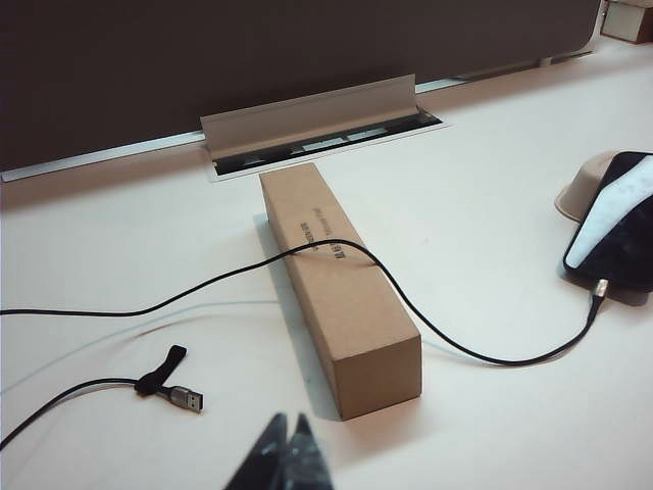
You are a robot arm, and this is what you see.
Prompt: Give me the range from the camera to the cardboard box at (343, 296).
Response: 36 centimetres

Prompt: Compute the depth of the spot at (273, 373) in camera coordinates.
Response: 39 centimetres

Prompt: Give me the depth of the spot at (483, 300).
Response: 44 centimetres

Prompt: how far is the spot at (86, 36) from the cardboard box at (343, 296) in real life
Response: 55 centimetres

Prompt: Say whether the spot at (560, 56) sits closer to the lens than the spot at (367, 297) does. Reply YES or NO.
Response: NO

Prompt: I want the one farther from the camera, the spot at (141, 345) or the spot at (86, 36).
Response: the spot at (86, 36)

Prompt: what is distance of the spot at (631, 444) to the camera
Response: 32 centimetres

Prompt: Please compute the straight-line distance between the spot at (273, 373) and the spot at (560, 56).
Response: 92 centimetres

